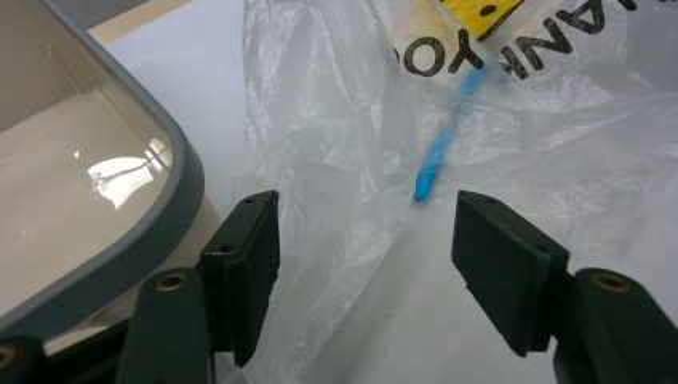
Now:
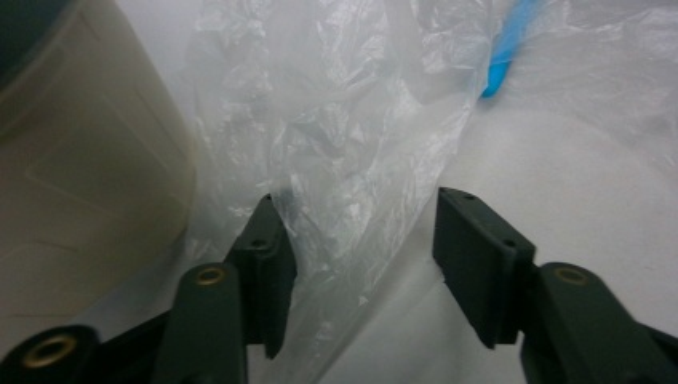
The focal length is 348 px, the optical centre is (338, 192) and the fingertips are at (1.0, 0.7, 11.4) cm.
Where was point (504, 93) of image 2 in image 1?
[434, 196]
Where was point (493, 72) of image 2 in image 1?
[422, 181]
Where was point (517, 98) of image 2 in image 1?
[445, 199]
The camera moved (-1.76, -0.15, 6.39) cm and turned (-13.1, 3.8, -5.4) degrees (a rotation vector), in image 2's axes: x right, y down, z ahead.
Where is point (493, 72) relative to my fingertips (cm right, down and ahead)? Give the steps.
In image 1: (422, 181)
Lens distortion: small
With the camera's turn undone = (422, 181) rotated by (13.1, -3.8, 5.4) degrees = (405, 107)
Disparity in x = 405 - 493 = -88 px
Pixels from centre = 405 - 338 = 67 px
Depth = (focal length * move right - pixels from centre * move ahead) / disparity = (348 * (-1.76) - 67 * 6.39) / (-88) = (-612.48 - 428.13) / (-88) = -1040.61 / (-88) = 11.8 cm
Right of the camera = (x - centre x) * depth / focal length = (493 - 338) * 11.8 / 348 = 5.3 cm
Down from the camera = (y - centre y) * depth / focal length = (72 - 192) * 11.8 / 348 = -4.1 cm
Offset = (right, down, depth) - fingertips = (5.3, -4.1, 11.8) - (1.0, 0.7, 11.4) = (4.3, -4.8, 0.4) cm
If I closed now, would that point be between the fingertips? no
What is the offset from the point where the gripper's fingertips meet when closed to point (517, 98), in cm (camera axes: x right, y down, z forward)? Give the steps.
In image 1: (445, 199)
Lens distortion: small
With the camera's turn undone = (445, 199) rotated by (13.1, -3.8, 5.4) degrees = (425, 128)
Disparity in x = 425 - 517 = -92 px
Pixels from centre = 425 - 338 = 87 px
Depth = (focal length * move right - pixels from centre * move ahead) / disparity = (348 * (-1.76) - 87 * 6.39) / (-92) = (-612.48 - 555.93) / (-92) = -1168.41 / (-92) = 12.7 cm
Right of the camera = (x - centre x) * depth / focal length = (517 - 338) * 12.7 / 348 = 6.5 cm
Down from the camera = (y - centre y) * depth / focal length = (98 - 192) * 12.7 / 348 = -3.4 cm
Offset = (right, down, depth) - fingertips = (6.5, -3.4, 12.7) - (1.0, 0.7, 11.4) = (5.5, -4.1, 1.3) cm
If I closed now, would that point be between the fingertips? no
